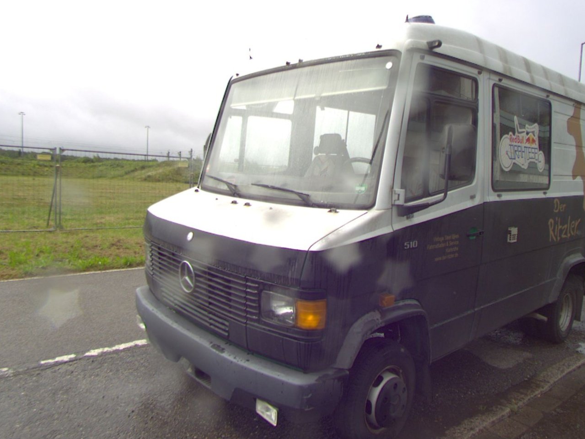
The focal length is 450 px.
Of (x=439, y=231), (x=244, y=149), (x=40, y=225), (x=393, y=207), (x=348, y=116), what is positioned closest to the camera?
(x=393, y=207)

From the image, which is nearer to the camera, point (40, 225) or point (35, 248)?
point (35, 248)

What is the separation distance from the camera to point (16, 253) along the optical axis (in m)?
7.18

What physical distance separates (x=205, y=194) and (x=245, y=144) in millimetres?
654

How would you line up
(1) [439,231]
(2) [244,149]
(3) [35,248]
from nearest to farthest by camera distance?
1. (1) [439,231]
2. (2) [244,149]
3. (3) [35,248]

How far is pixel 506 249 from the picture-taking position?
3537 millimetres

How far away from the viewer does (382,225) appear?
2.53 metres

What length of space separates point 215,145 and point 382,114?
1474 millimetres

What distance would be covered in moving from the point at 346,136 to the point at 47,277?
433 cm

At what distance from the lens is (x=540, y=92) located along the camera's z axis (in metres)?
3.92

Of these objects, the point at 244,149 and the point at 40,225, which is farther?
the point at 40,225

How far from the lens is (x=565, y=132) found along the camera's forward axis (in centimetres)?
435

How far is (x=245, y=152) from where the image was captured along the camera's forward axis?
4.15 m

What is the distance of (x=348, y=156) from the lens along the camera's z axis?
14.5ft

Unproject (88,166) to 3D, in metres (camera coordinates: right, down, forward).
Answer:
(-4.87, -1.22, 10.72)

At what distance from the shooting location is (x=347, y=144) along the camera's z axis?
518cm

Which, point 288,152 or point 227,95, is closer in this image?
point 227,95

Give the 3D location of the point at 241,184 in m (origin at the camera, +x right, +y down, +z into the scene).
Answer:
(-0.39, -0.26, 3.46)

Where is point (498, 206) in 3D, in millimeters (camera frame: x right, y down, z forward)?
(1544, -94, 3435)

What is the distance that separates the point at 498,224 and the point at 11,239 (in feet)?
29.7

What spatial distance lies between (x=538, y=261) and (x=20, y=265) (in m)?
6.60

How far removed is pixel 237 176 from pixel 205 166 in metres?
0.48

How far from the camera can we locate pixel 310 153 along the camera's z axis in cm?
475
